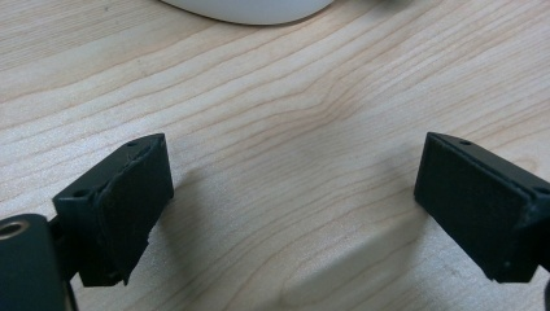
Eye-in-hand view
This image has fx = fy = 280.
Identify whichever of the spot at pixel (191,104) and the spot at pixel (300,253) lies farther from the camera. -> The spot at pixel (191,104)
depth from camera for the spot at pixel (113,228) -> 6 centimetres
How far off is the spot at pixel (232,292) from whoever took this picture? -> 9 centimetres
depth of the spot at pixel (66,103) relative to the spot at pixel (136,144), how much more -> 3 centimetres
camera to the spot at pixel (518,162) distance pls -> 10 centimetres
